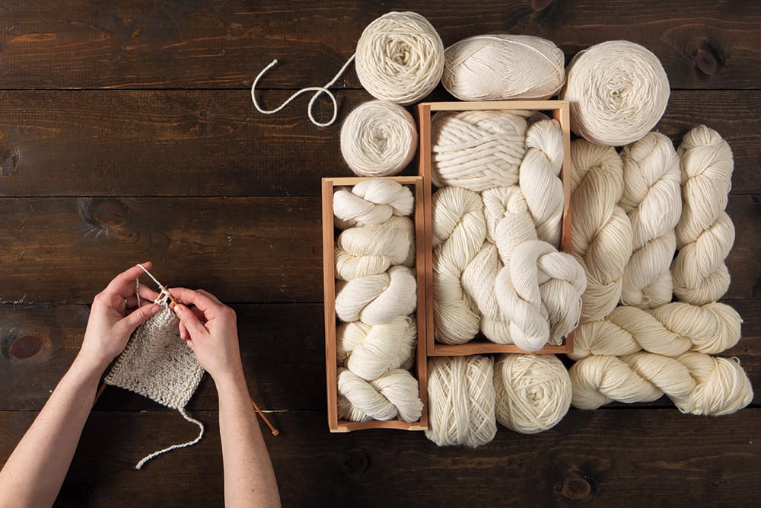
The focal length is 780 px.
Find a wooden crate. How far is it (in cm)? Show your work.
Position in the image: (425, 171)
Edges: (470, 354), (498, 100)
Apparent size = √((498 − 470)² + (354 − 100)²) = 256 px
Real size ≈ 36.1 cm
Distance from the camera = focal length × real size ÷ apparent size = 780 × 36.1 ÷ 256 = 110.0 cm
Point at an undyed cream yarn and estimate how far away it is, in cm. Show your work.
Position in the image: (703, 218)
Edges: (700, 303), (708, 128)
Apparent size = √((708 − 700)² + (303 − 128)²) = 175 px
Real size ≈ 25.7 cm
Distance from the camera = focal length × real size ÷ apparent size = 780 × 25.7 ÷ 175 = 114.5 cm
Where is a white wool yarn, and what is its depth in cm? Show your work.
Position in the image: (661, 378)
Edges: (571, 378), (751, 388)
Apparent size = √((751 − 571)² + (388 − 378)²) = 180 px
Real size ≈ 26.4 cm
Distance from the camera = focal length × real size ÷ apparent size = 780 × 26.4 ÷ 180 = 114.4 cm
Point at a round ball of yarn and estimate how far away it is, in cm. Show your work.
Position in the image: (504, 67)
Edges: (444, 68), (563, 67)
Apparent size = √((563 − 444)² + (68 − 67)²) = 119 px
Real size ≈ 17.0 cm
Distance from the camera = focal length × real size ÷ apparent size = 780 × 17.0 ÷ 119 = 111.4 cm
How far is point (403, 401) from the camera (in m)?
1.085
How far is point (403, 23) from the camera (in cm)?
109.8
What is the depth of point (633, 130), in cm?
111.5
